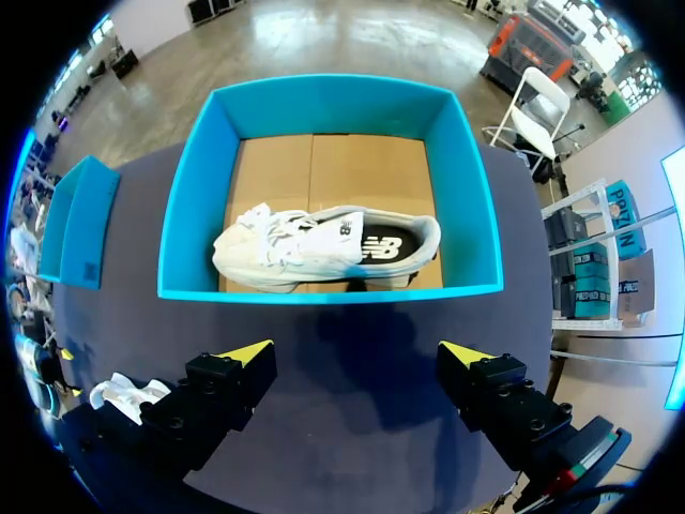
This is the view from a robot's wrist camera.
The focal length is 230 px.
Is point (355, 330) nearer the camera than point (346, 235) is?

Nope

depth of point (446, 256)
A rough figure will do.

330mm or so.

Is point (347, 181) less than 200mm out from the lens?

Nope

Which is nearer to the camera, would you say: point (457, 262) or point (401, 297)?

It's point (401, 297).

Determine the distance from point (457, 262) to point (347, 181). A rough figure will do.

Approximately 213mm.

What distance is point (313, 200) from the camera at? A rough figure will do.

The camera is 340mm from point (313, 200).

